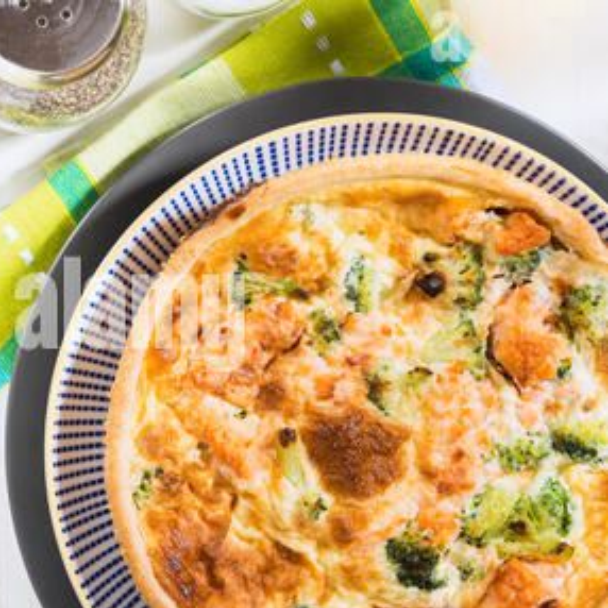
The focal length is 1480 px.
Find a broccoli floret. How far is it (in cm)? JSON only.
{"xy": [521, 521], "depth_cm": 56.4}
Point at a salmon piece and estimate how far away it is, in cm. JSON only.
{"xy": [519, 604], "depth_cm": 55.7}
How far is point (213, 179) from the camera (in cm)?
58.6
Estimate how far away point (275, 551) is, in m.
0.571
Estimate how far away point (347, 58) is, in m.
0.614
